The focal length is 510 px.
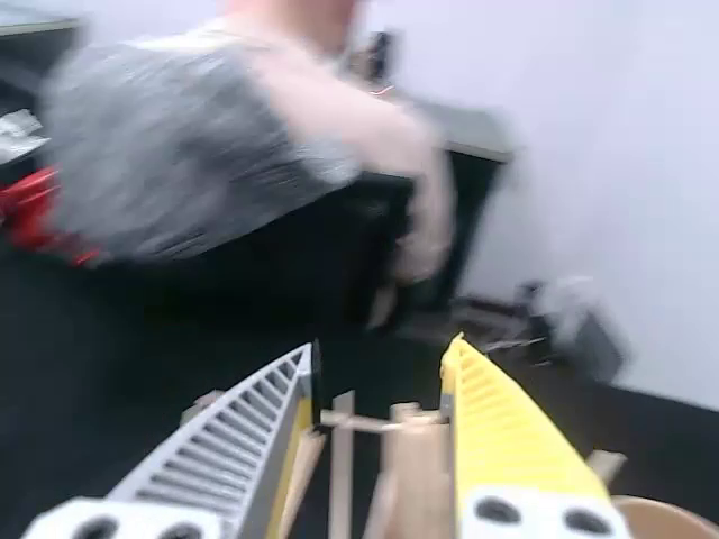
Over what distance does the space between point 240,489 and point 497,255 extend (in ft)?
5.13

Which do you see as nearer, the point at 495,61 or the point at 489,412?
the point at 489,412

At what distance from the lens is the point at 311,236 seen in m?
0.53

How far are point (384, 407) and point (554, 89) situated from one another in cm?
119.1

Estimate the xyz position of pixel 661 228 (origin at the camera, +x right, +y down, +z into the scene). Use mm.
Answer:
(691, -76, 1130)

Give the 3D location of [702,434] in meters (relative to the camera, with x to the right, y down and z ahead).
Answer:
(0.340, 0.164, 0.488)

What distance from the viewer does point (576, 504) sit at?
0.240 feet

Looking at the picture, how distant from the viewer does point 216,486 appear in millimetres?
81

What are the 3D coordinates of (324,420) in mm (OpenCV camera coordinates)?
(-19, 128, 416)

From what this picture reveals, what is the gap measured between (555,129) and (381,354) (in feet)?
3.71

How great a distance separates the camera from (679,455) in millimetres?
460

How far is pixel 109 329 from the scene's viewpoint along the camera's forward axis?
0.45 metres

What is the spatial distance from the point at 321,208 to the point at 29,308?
0.28 metres

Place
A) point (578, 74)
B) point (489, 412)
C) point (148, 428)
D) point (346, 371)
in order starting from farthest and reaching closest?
1. point (578, 74)
2. point (346, 371)
3. point (148, 428)
4. point (489, 412)

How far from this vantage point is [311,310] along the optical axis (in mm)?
523

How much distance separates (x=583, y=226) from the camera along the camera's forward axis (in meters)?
1.42

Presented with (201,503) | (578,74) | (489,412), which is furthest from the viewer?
(578,74)

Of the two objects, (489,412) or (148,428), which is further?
(148,428)

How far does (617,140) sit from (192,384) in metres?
1.28

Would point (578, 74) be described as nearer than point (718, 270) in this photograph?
No

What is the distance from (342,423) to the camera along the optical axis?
0.42m

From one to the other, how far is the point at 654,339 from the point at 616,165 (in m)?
0.46

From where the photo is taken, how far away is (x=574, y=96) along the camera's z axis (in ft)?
4.39
